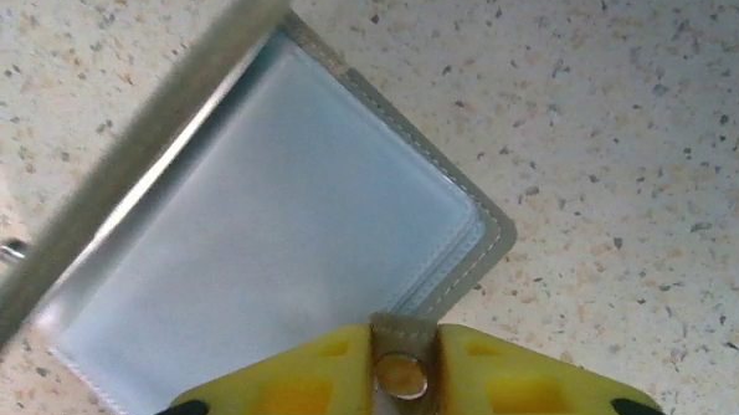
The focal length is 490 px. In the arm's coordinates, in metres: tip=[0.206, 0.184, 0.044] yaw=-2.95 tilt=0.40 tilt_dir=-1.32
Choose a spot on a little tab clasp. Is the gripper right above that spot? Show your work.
Little tab clasp: at (400, 373)
Going straight down, the gripper lands at: (406, 349)
Error right in the picture: about -0.001 m
Error up in the picture: about -0.002 m
Picture right, in the arm's axes = (cos(yaw), sin(yaw)) = (cos(-2.95), sin(-2.95)) = (-0.982, -0.190)
Picture up, in the arm's axes = (-sin(yaw), cos(yaw)) = (0.190, -0.982)
Move = error right * picture right + error up * picture up = -0.001 * (-0.982, -0.190) + (-0.002) * (0.190, -0.982) = (0.001, 0.002) m
New position = tip + move = (0.206, 0.184) + (0.001, 0.002) = (0.207, 0.186) m
Distance to move = sqrt(0.001^2 + 0.002^2) = 0.002 m
Lined up (within 0.02 m)? 0.002 < 0.02, so yes
